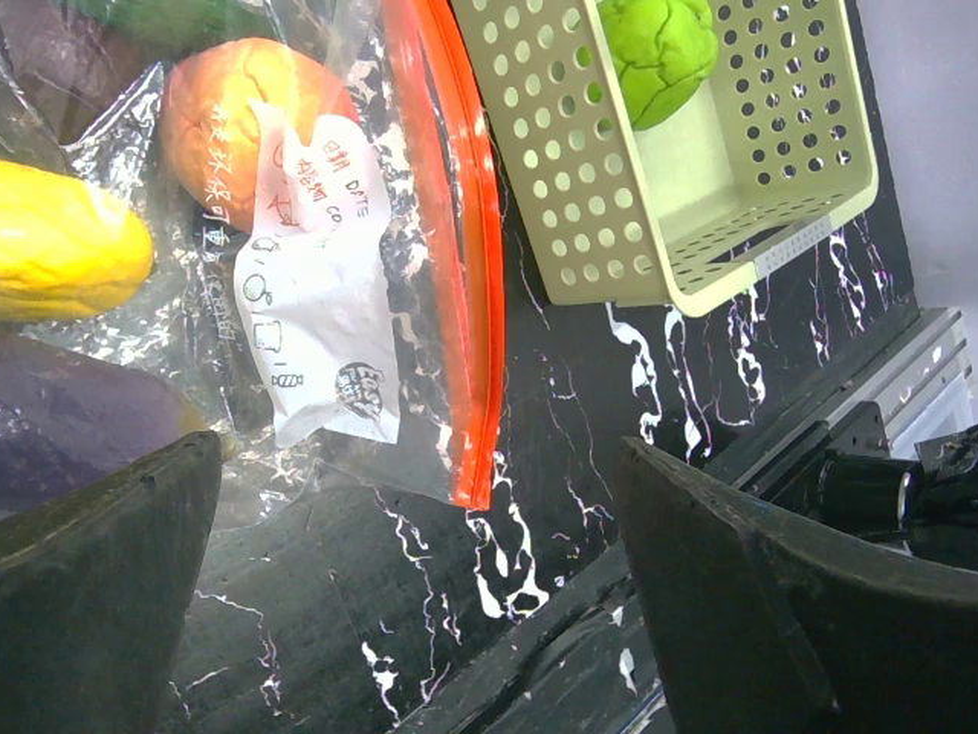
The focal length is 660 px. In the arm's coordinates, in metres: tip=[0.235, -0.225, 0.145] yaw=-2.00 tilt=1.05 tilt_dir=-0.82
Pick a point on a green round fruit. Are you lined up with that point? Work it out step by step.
Green round fruit: at (662, 42)
Spot straight below the gripper: (256, 435)
Gap right in the image ≈ 0.177 m
Gap up in the image ≈ 0.181 m
Image right, in the arm's axes = (cos(yaw), sin(yaw)) = (cos(-2.00), sin(-2.00)) = (-0.416, -0.909)
Image up, in the arm's axes = (-sin(yaw), cos(yaw)) = (0.909, -0.416)
Move = gap right * image right + gap up * image up = 0.177 * (-0.416, -0.909) + 0.181 * (0.909, -0.416) = (0.091, -0.236) m
Target = tip + move = (0.235, -0.225) + (0.091, -0.236) = (0.326, -0.461) m
Length of the move = sqrt(0.091^2 + (-0.236)^2) = 0.253 m
Lined up (within 0.02 m)? 0.253 >= 0.02, so no
